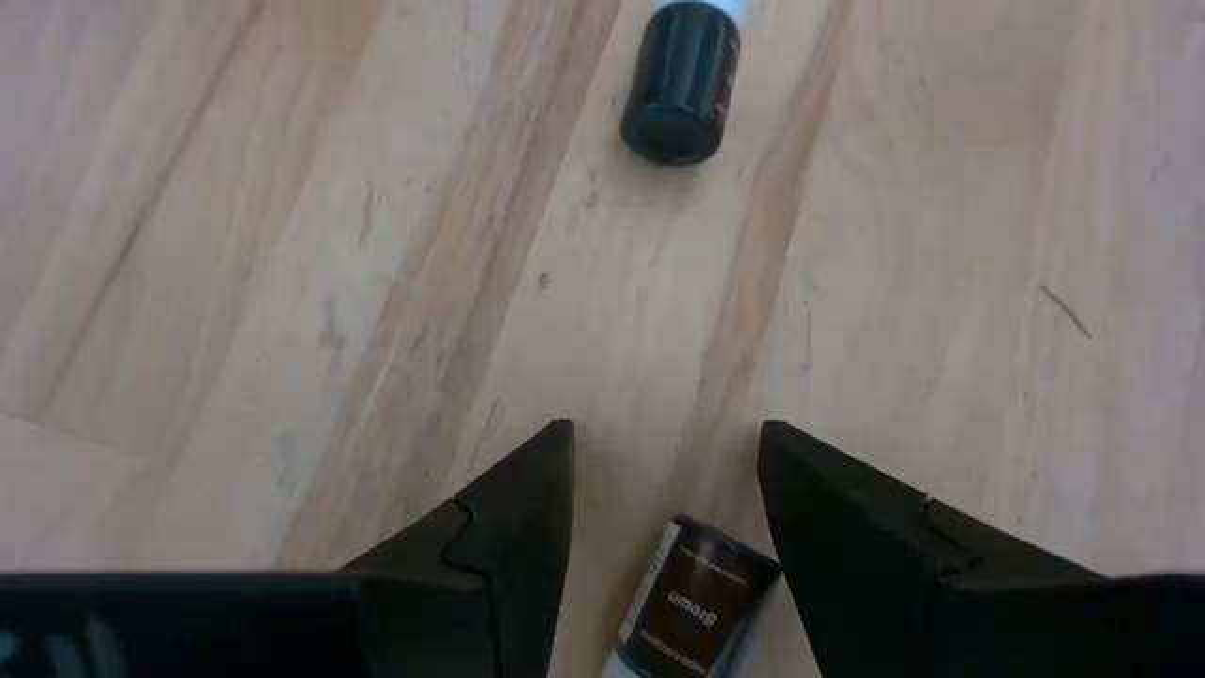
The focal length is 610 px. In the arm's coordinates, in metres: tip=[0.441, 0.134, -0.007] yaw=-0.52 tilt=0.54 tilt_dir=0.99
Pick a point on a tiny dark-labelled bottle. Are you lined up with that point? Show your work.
Tiny dark-labelled bottle: pixel (674, 113)
Going straight down, the gripper lands at: (664, 445)
Error right in the picture: about 0.000 m
Error up in the picture: about 0.053 m
Picture right, in the arm's axes = (cos(yaw), sin(yaw)) = (cos(-0.52), sin(-0.52)) = (0.868, -0.497)
Picture up, in the arm's axes = (-sin(yaw), cos(yaw)) = (0.497, 0.868)
Move = error right * picture right + error up * picture up = 0.000 * (0.868, -0.497) + 0.053 * (0.497, 0.868) = (0.026, 0.046) m
New position = tip + move = (0.441, 0.134) + (0.026, 0.046) = (0.467, 0.180) m
Length of the move = sqrt(0.026^2 + 0.046^2) = 0.053 m
Lined up (within 0.02 m)? 0.053 >= 0.02, so no
